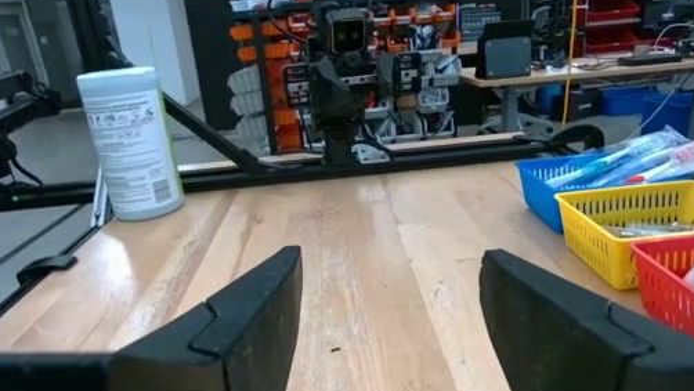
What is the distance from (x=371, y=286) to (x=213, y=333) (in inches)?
14.84

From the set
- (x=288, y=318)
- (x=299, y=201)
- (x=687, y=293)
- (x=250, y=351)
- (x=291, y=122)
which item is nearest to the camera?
(x=250, y=351)

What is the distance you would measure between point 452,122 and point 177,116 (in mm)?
1822

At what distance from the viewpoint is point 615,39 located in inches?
139.48

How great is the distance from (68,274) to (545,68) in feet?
7.638

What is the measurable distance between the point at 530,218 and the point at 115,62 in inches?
24.40

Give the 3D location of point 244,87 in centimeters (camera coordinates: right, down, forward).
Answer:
(-63.2, -66.1, 272.8)

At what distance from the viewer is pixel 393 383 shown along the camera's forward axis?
0.316m

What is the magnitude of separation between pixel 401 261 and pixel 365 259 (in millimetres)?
39

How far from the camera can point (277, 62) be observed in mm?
2603

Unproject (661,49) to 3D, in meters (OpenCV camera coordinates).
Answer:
(1.759, -0.820, 2.470)

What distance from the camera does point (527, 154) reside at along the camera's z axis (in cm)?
75.0

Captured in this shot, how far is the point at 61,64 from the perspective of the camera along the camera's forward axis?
4.507 meters

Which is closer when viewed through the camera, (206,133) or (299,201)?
(299,201)

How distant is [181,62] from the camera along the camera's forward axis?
451.2cm

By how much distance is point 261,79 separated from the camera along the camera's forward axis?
2633 mm

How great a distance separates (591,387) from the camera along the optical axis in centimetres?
6.5

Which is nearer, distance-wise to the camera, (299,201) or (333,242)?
(333,242)

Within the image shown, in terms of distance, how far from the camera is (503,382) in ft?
1.012

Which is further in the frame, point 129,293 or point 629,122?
point 629,122

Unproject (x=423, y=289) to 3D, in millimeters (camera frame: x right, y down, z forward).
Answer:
(71, 88, 419)

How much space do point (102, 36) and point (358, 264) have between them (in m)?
0.511

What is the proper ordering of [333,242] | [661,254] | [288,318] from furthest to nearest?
[333,242]
[661,254]
[288,318]
